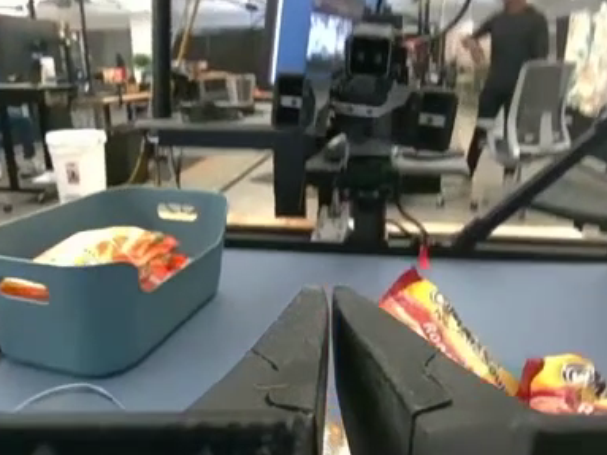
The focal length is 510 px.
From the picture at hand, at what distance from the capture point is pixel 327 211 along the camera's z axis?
2.994 ft

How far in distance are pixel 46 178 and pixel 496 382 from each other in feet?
15.199

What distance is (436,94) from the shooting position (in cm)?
51.0

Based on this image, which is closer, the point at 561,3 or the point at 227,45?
the point at 227,45

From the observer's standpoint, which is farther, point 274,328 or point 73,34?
point 73,34

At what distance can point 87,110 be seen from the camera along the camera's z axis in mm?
4505

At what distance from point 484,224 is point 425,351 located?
71.2 cm

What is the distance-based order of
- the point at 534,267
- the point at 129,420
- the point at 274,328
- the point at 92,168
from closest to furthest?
the point at 129,420
the point at 274,328
the point at 534,267
the point at 92,168

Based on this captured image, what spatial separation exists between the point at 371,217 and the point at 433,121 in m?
0.274

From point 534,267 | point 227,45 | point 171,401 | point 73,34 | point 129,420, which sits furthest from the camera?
point 73,34

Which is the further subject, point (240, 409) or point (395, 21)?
point (395, 21)

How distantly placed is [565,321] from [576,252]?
230mm

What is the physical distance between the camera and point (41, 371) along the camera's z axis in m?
0.474

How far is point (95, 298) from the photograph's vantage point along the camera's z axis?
43.2 cm

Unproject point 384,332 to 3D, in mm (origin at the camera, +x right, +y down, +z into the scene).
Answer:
(13, 16, 82)

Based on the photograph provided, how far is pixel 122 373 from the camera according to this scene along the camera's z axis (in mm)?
475

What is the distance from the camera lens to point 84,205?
2.070ft

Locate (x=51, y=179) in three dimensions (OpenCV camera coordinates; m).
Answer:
(-2.160, -0.407, 4.285)

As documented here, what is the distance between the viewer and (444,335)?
0.337 metres

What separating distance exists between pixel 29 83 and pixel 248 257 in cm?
419.6

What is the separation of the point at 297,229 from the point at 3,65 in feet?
13.934

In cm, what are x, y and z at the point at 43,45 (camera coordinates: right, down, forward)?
(-218.0, -152.8, 415.8)

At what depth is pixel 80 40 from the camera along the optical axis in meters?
4.731
